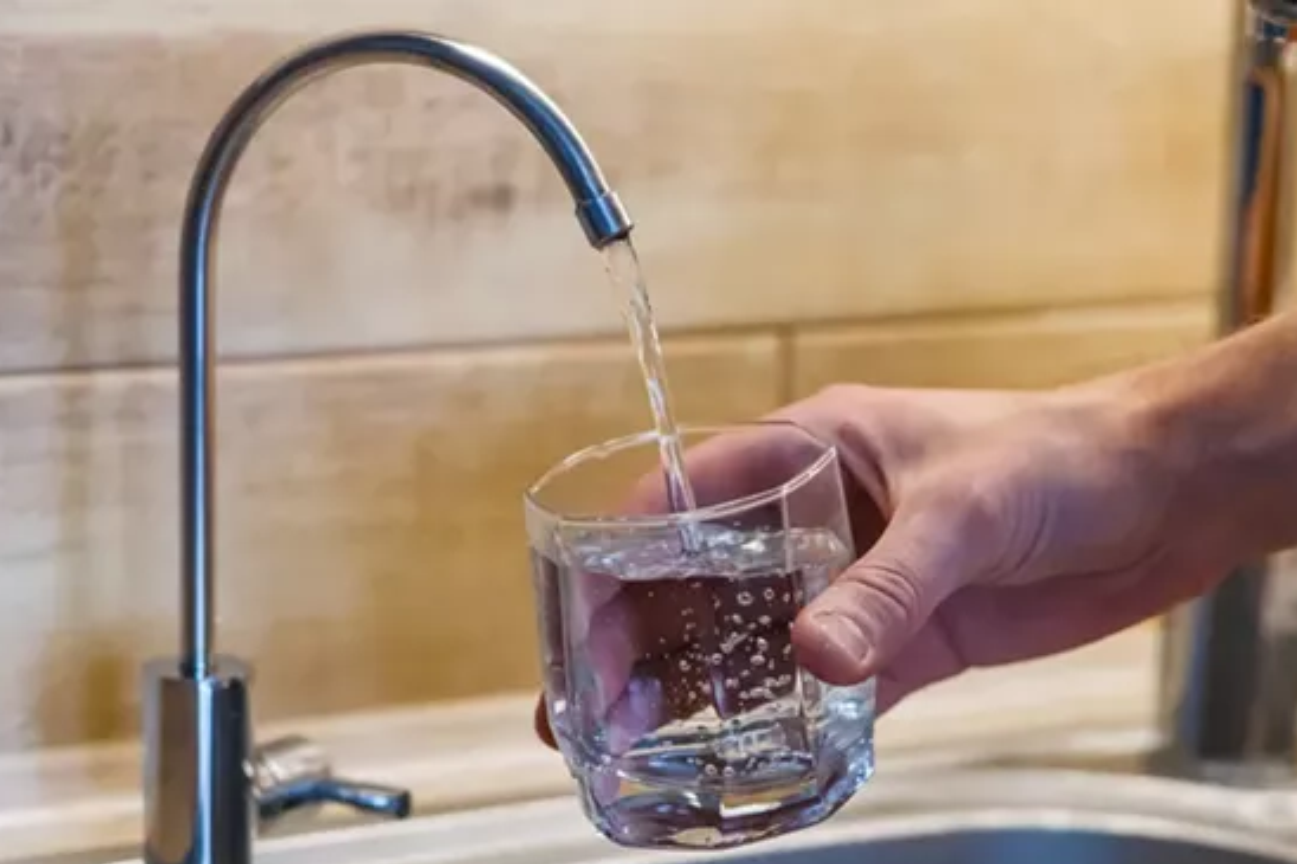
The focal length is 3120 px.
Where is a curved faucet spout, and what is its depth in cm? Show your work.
Pixel: (204, 230)
Edges: (181, 647), (469, 46)
Size in pixels = √((469 − 181)² + (647 − 46)²) = 666 px
Actual size ≈ 18.2 cm
Depth = focal length × actual size / size in pixels = 3120 × 18.2 / 666 = 85.3 cm
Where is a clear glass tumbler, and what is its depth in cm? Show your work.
Pixel: (697, 635)
Edges: (682, 432), (720, 843)
Size in pixels = √((720 − 682)² + (843 − 432)²) = 413 px
Actual size ≈ 10.8 cm
Depth = focal length × actual size / size in pixels = 3120 × 10.8 / 413 = 81.6 cm
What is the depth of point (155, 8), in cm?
93.7
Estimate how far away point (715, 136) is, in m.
1.02
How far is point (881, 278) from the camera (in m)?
1.06
